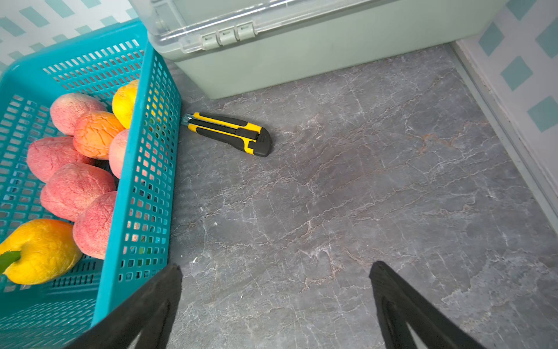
Operator: Moving the peach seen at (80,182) the least distance sideways to touch a side border, which border, left or right, would it touch?
[A] right
[B] left
Robot: B
Operator: Would an arrow drawn from the gripper pointing away from the peach aim to the right or left?
[A] left
[B] right
Robot: B
